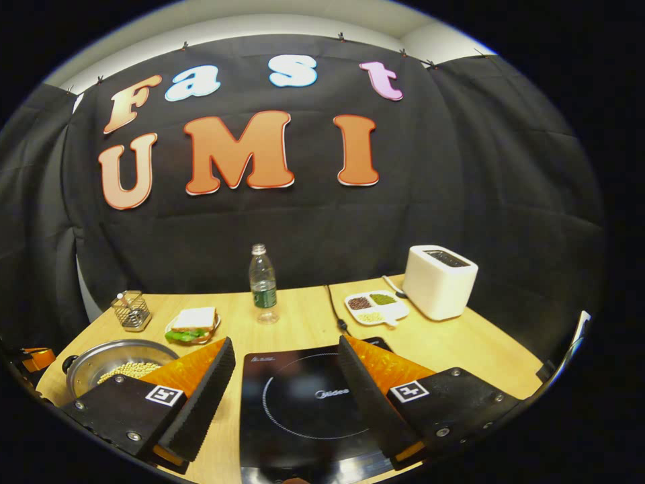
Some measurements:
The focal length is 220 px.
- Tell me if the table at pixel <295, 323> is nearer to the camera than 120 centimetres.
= yep
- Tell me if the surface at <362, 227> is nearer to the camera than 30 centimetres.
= nope
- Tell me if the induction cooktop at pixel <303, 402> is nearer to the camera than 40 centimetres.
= yep
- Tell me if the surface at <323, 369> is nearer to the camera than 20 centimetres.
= nope
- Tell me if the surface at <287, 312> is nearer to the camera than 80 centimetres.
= yep
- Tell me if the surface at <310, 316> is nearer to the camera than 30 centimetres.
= nope
